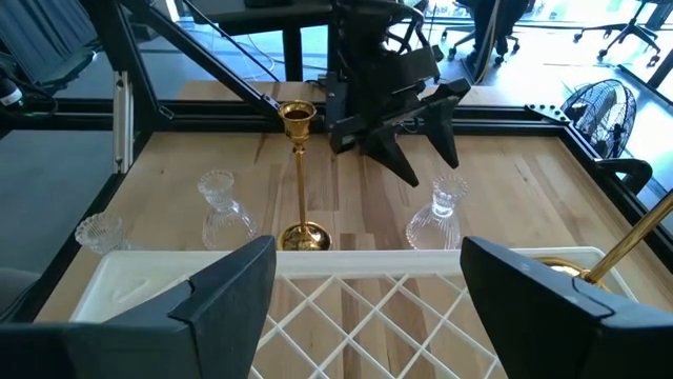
Horizontally, the short brass holder seen at (305, 237) is offset from the gripper to the left.
The short brass holder seen at (305, 237) lies ahead of the gripper tips, along the gripper axis, by 0.279 meters.
